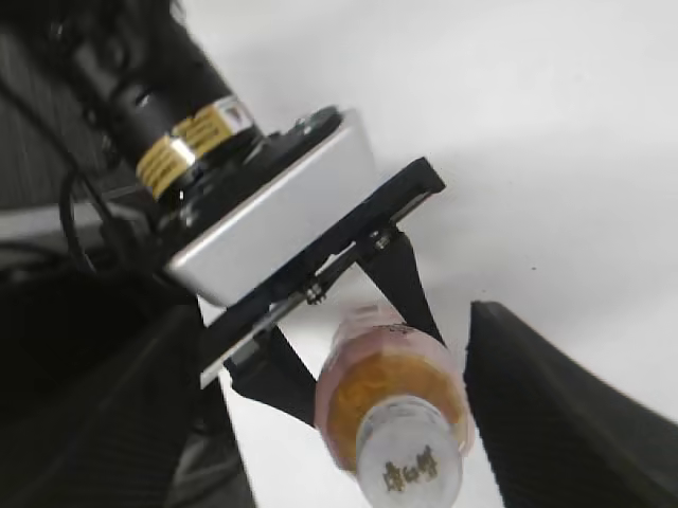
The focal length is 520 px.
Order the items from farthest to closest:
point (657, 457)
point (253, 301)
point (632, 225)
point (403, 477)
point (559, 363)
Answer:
point (632, 225) → point (253, 301) → point (403, 477) → point (559, 363) → point (657, 457)

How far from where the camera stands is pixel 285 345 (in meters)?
0.250

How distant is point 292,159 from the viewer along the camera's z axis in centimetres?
15.4

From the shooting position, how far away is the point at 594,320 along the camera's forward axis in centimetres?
35.2

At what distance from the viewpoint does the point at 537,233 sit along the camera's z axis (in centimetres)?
35.9

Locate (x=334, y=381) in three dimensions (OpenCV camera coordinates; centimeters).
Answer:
(-0.3, 5.5, 19.5)

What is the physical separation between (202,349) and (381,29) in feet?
0.869

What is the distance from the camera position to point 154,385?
9.3 cm

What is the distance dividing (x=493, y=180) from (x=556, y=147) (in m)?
0.049

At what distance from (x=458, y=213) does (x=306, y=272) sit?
0.184 metres

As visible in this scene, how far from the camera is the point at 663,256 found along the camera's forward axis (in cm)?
35.1

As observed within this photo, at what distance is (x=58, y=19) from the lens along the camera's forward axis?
0.196m

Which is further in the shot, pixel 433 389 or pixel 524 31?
pixel 524 31

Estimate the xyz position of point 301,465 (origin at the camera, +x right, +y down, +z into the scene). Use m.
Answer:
(-0.028, 0.160, 0.361)

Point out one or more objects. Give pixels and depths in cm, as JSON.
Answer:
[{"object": "cap", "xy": [411, 463], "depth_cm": 14.4}]

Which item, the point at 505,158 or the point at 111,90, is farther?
the point at 505,158

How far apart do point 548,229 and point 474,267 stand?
57mm

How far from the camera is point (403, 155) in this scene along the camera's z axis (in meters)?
0.370
